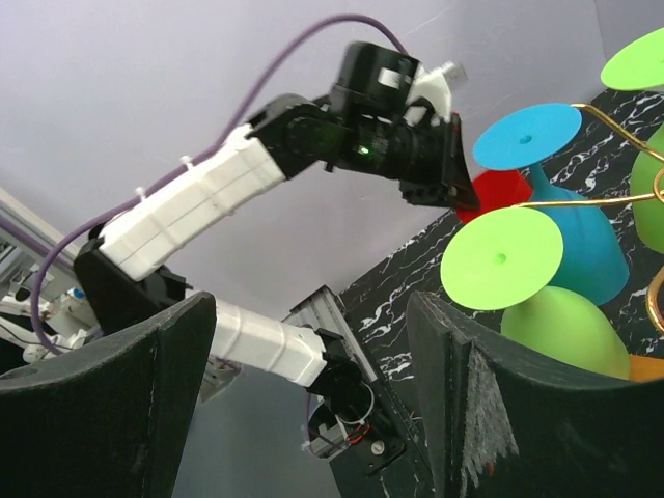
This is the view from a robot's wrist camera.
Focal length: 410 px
**Tell me how far it is between point column 533, row 452 and point column 133, row 38. Measure in millimeters.**
They're about 700 millimeters apart.

**What's the distance from my viewpoint to point column 143, row 421? Measure in millimeters.**
Point column 143, row 421 sits about 89 millimeters away.

**What's the camera's distance to point column 591, row 256? Measure in millimeters.**
About 327 millimeters from the camera.

**the depth at point column 631, row 310? Measure in millimeters.**
Maybe 504 millimeters.

**Checking: how far is point column 488, row 175 from point column 26, row 265? Measure in millimeters.**
Around 875 millimeters, point to point.

**please estimate depth for point column 133, row 38
Measure in millimeters.**
Somewhere near 584 millimeters.

**What depth would a depth sensor at the camera report for point column 533, row 452? Measure in millimeters.**
About 64 millimeters from the camera.

**camera to point column 26, row 265 distance pls
Measure in millimeters.**
813 millimeters from the camera.

